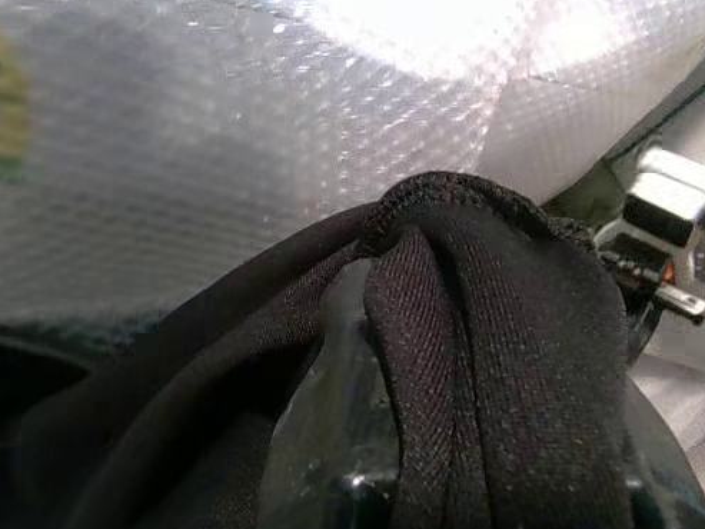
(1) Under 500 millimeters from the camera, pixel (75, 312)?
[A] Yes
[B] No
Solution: [A] Yes
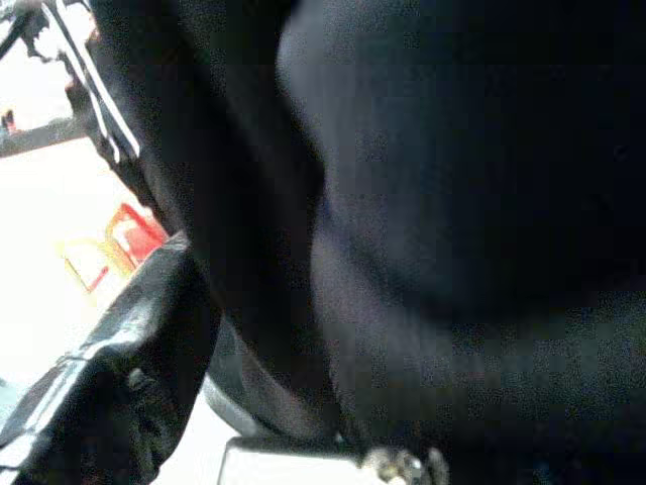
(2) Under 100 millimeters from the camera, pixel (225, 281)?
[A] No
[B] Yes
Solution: [B] Yes
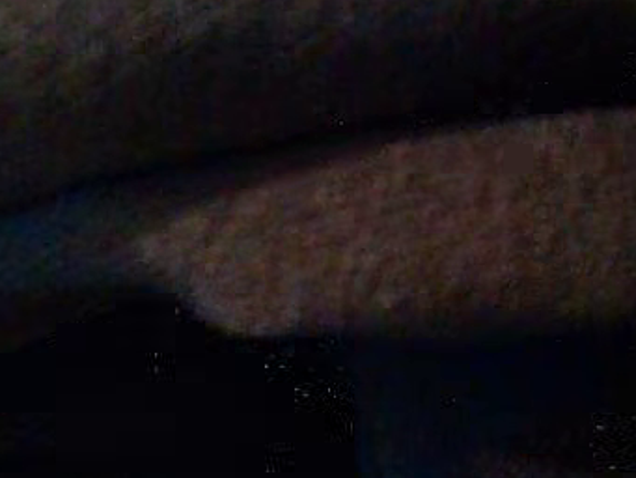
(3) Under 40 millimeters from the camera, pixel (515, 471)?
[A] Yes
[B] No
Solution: [B] No
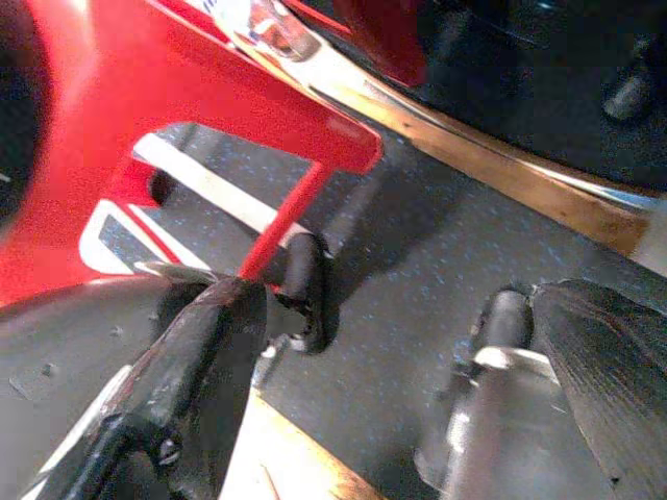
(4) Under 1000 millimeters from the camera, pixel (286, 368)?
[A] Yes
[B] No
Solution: [A] Yes
